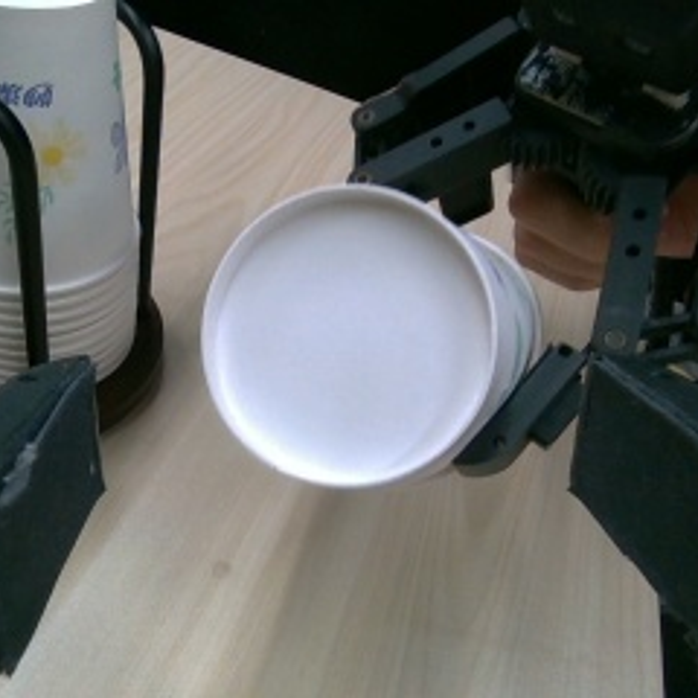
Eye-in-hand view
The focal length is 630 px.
Would the paper cup at column 367, row 312 make it through a 100 mm-wide passage?
Yes
How far away from the viewer does the paper cup at column 367, row 312 sit? Answer in a sentence.
In this image, the depth of the paper cup at column 367, row 312 is roughly 109 mm.
